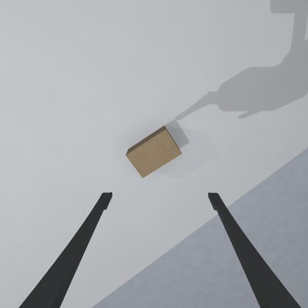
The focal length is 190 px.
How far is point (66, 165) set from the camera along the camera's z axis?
353 millimetres

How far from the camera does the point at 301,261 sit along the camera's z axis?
130.7 cm

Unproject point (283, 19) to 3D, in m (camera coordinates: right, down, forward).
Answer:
(0.201, -0.208, 0.291)

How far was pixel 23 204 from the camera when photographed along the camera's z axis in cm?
37.4

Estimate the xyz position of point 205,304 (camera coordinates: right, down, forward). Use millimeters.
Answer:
(391, 1127, 1406)

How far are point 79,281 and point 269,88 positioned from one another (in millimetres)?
556

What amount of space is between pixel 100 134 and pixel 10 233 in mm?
286

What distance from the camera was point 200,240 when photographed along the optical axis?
4.053 ft

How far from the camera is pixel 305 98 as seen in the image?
326 mm

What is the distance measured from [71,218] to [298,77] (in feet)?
1.604

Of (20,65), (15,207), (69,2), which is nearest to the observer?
(69,2)

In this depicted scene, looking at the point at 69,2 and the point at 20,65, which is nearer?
the point at 69,2

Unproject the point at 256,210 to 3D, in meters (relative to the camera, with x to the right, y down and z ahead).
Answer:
(0.649, 0.357, 1.179)

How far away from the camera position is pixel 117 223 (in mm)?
392

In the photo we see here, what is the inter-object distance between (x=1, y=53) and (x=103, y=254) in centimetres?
41.0

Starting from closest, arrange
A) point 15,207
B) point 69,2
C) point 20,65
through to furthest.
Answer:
point 69,2, point 20,65, point 15,207

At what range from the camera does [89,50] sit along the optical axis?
29.9 cm

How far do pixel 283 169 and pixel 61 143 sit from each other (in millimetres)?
1205

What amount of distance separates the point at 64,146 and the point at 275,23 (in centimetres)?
40.1

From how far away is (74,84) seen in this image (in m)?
0.313

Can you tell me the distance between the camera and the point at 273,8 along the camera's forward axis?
28.7cm

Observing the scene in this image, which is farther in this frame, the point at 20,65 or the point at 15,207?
the point at 15,207
